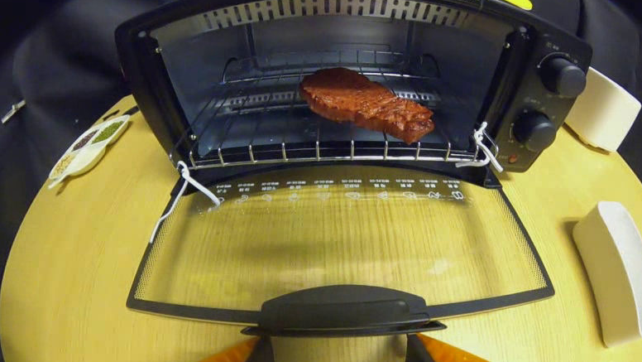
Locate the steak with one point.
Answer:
[366,105]

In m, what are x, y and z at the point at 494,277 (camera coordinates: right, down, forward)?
(0.128, 0.075, 0.158)

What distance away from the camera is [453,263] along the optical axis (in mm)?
170

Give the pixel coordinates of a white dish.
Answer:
(619, 271)

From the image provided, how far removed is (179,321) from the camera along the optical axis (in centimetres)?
16.2

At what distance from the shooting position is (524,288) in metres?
0.15

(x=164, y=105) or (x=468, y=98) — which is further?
(x=468, y=98)

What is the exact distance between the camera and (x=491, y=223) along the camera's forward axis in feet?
0.63

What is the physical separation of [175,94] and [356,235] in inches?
7.40

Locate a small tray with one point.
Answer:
(86, 147)

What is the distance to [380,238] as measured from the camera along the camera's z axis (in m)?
0.19

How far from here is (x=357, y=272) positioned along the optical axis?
0.574 ft

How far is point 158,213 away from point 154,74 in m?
0.16

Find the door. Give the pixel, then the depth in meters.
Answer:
(338, 242), 0.194 meters

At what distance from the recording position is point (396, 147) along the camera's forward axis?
0.21m

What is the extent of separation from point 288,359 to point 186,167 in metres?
0.19

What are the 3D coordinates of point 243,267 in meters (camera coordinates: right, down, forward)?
(-0.059, 0.071, 0.187)

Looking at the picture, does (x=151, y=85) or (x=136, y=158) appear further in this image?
(x=136, y=158)

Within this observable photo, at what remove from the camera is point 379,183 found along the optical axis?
0.746 ft

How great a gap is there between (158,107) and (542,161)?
41.8 centimetres
